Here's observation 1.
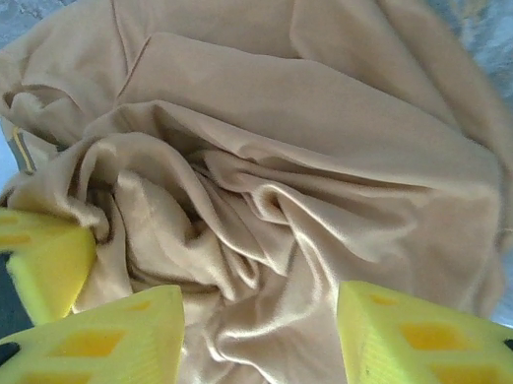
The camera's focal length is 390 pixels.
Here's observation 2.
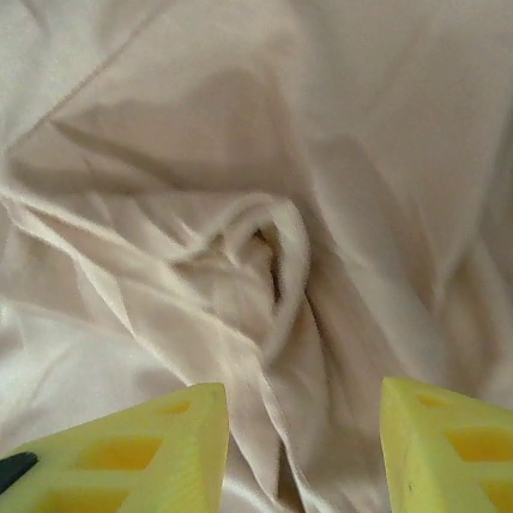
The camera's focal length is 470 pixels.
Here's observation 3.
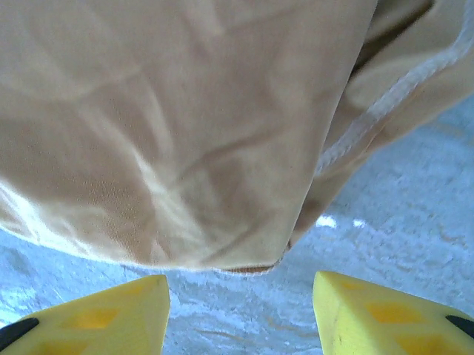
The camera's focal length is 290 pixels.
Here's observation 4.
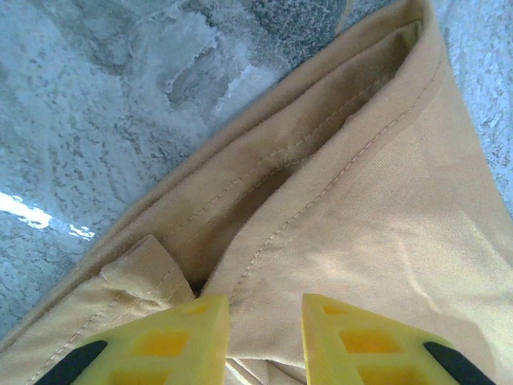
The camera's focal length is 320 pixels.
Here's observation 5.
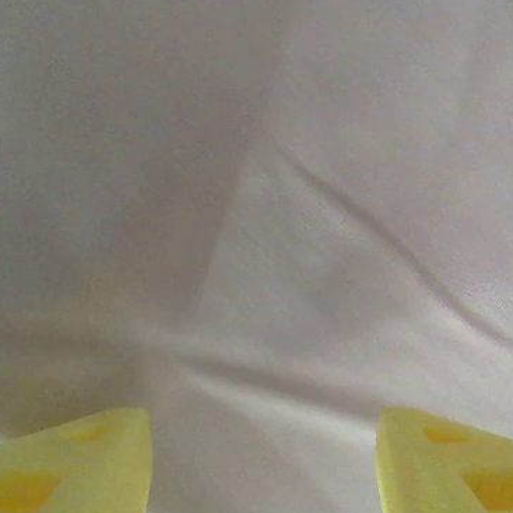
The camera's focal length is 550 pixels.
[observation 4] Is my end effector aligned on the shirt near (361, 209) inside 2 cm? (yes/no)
no
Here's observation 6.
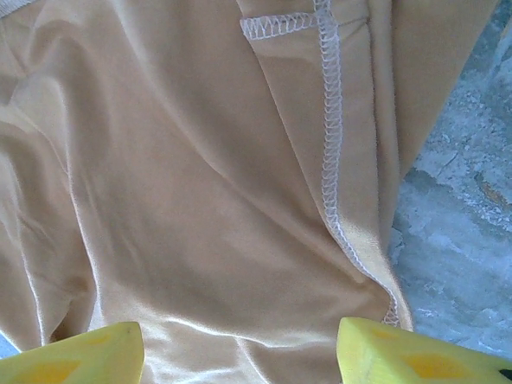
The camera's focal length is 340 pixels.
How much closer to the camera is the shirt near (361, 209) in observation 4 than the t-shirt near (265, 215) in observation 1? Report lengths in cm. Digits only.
5.4
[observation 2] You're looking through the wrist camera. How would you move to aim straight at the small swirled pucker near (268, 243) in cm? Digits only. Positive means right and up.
[-1.0, +0.7]
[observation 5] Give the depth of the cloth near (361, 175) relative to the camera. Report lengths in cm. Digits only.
10.2
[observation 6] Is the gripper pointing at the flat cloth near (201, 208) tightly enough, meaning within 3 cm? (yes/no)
yes
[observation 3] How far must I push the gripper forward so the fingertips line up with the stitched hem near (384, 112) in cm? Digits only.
3.0
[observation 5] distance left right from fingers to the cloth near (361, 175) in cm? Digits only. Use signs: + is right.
+1.8
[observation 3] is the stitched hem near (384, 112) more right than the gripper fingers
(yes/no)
yes
